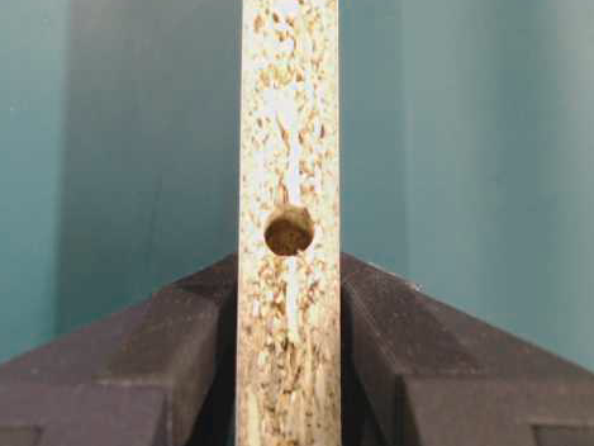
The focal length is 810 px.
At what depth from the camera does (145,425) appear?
0.080m

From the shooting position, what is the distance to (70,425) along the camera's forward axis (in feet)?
0.260

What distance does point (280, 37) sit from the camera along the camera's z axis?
13.1 cm

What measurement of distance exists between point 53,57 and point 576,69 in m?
0.114

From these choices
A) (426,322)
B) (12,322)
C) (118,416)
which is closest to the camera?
(118,416)

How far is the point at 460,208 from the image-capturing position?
0.171 meters

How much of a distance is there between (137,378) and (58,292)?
0.273ft

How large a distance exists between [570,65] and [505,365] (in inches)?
4.15

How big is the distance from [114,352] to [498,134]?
107 millimetres

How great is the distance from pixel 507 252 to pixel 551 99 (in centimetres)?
3.5

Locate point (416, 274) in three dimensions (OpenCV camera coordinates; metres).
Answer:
(0.025, 0.011, 0.168)

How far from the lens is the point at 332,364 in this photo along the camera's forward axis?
4.73 inches

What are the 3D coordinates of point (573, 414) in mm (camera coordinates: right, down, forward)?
(28, 19, 82)

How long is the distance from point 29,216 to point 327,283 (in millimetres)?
76

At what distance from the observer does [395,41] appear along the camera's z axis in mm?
178

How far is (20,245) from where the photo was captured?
166 millimetres

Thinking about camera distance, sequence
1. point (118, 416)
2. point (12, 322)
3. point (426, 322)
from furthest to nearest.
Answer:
1. point (12, 322)
2. point (426, 322)
3. point (118, 416)

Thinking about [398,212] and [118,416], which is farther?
[398,212]

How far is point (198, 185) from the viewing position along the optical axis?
0.558 feet

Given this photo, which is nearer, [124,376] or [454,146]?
[124,376]

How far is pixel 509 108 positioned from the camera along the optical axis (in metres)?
0.176

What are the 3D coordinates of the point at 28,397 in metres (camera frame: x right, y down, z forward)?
(-0.028, 0.018, 0.083)
